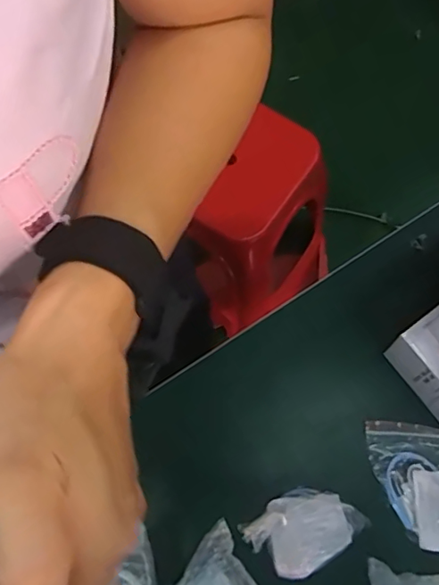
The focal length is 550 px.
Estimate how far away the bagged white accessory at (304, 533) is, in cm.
49.3
